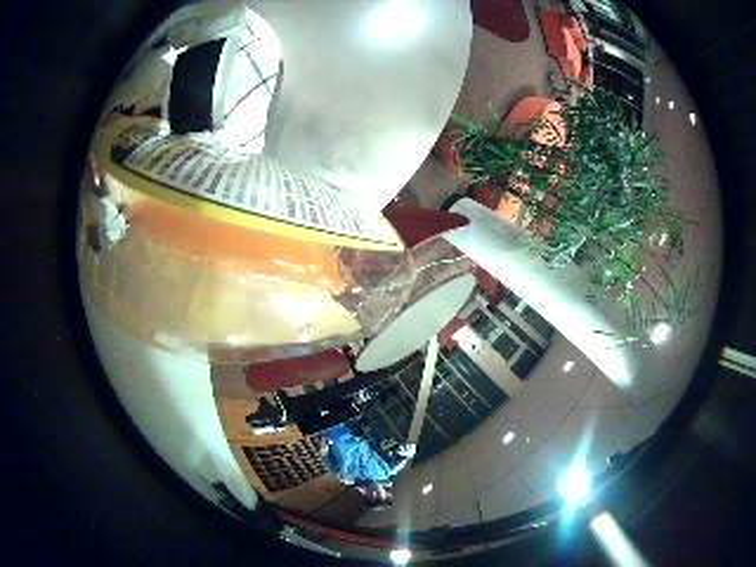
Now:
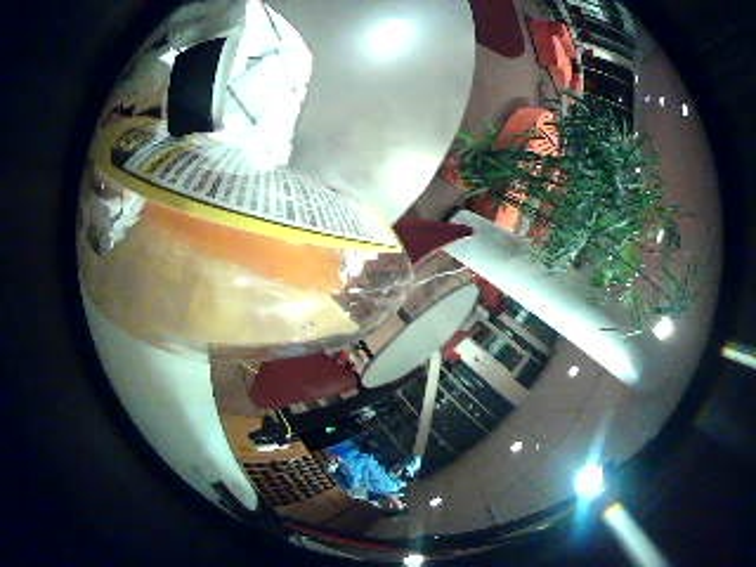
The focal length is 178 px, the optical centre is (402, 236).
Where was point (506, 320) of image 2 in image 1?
[505, 309]
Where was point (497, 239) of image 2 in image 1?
[497, 230]
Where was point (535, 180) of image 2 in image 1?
[538, 171]
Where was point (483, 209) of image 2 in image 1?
[484, 197]
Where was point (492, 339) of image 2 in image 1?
[490, 327]
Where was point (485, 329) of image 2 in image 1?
[483, 317]
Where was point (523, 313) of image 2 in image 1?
[522, 304]
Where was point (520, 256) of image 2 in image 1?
[521, 249]
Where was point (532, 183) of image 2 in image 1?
[535, 173]
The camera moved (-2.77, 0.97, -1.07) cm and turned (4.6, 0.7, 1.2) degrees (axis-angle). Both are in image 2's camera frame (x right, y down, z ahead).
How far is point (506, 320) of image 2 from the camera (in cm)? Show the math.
Same point in image 1: (505, 309)
Lens distortion: too large to triangulate
Estimated depth ≈ 433.4 cm
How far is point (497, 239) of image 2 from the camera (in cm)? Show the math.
Same point in image 1: (497, 230)
Lens distortion: small
Corrected for the turn = (497, 230) rotated by (-4.6, -0.7, -1.2) degrees = (494, 242)
Disparity in x = 494 − 497 = -3 px, too small to triangulate
Estimated depth ≈ 141.6 cm
